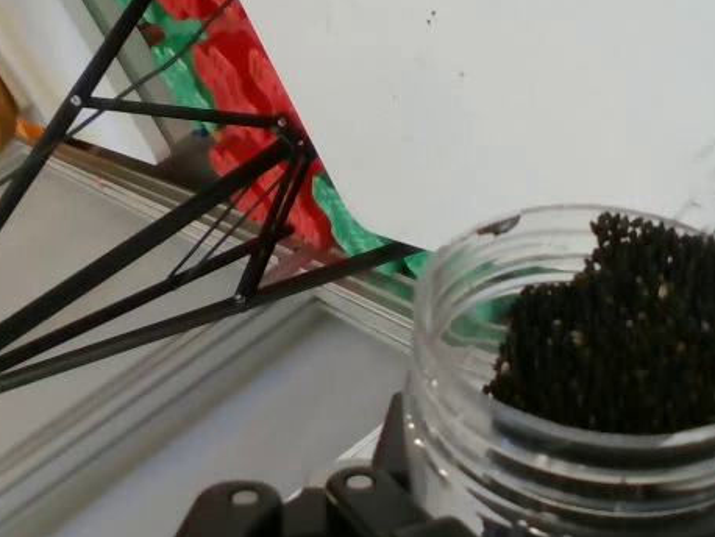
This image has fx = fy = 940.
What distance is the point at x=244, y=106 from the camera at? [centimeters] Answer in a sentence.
In camera coordinates, the point at x=244, y=106 has a depth of 104.5 cm.
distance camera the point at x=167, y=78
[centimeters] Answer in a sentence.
The image puts the point at x=167, y=78 at a depth of 122.4 cm.
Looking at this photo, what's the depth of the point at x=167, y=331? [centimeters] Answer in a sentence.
The point at x=167, y=331 lies at roughly 81.6 cm from the camera.
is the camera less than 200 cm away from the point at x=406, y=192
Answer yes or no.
yes
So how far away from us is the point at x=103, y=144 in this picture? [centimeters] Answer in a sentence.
The point at x=103, y=144 sits 151.4 cm from the camera.
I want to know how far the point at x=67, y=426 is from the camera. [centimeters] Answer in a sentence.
The camera sees the point at x=67, y=426 at a depth of 105.5 cm.
